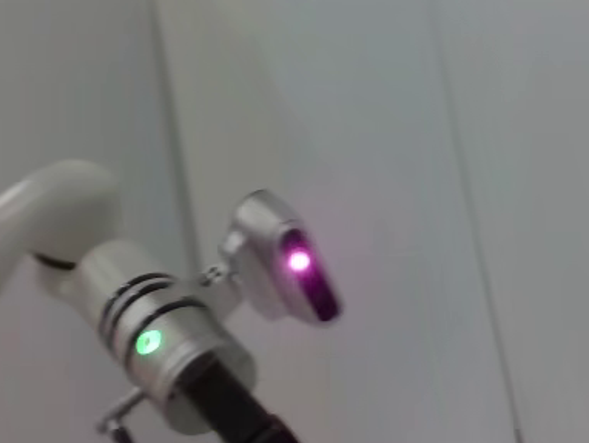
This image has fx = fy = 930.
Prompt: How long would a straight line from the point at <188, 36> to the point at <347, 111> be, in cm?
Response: Approximately 48.3 centimeters

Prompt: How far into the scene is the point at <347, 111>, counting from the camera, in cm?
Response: Approximately 100.6 centimeters

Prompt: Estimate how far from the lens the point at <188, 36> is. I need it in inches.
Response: Approximately 55.4 inches

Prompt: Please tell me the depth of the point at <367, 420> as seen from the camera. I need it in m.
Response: Approximately 1.031 meters

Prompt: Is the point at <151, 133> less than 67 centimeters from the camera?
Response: Nope

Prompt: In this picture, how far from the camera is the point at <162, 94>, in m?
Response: Approximately 1.508 meters

